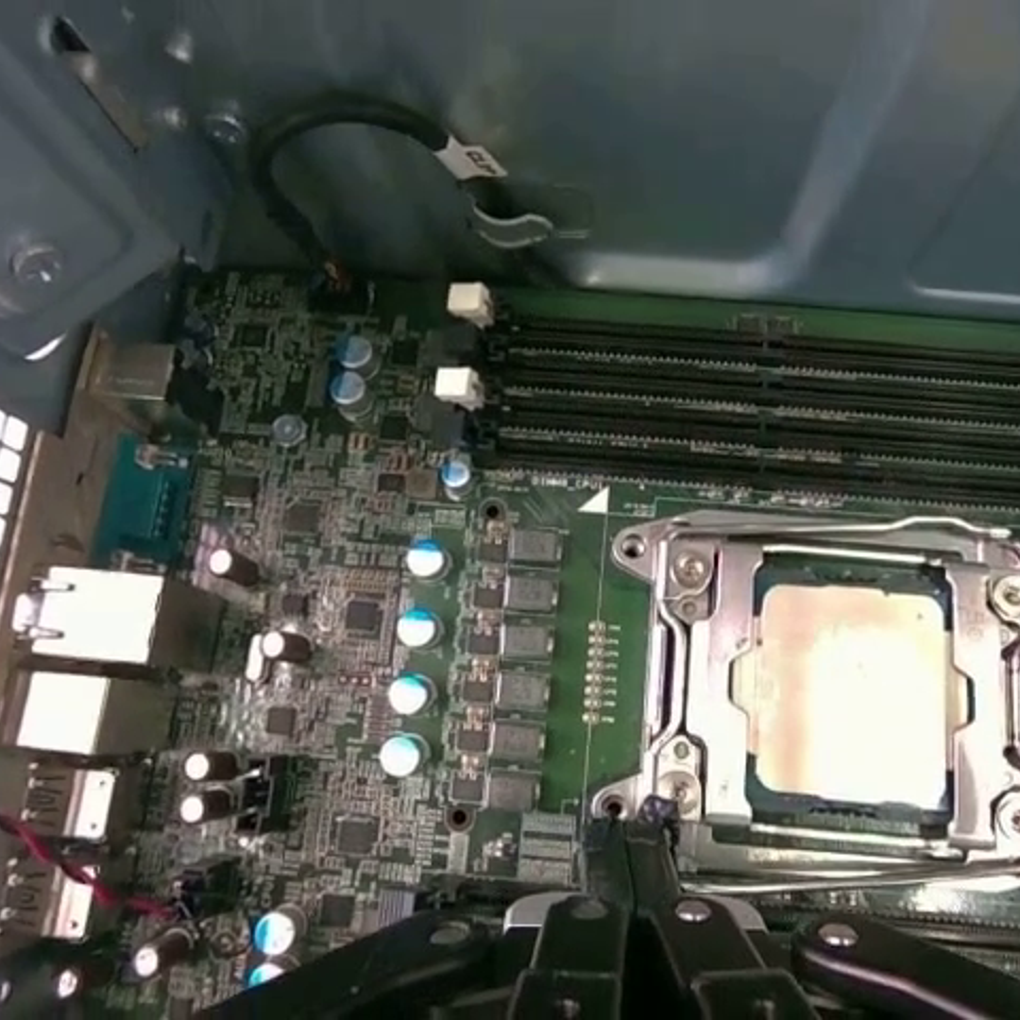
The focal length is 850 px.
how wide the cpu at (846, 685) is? 4.5 centimetres
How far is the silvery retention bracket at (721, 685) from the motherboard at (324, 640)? 8.7 centimetres
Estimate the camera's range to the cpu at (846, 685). 17.5 centimetres
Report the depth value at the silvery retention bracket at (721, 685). 17.7 centimetres
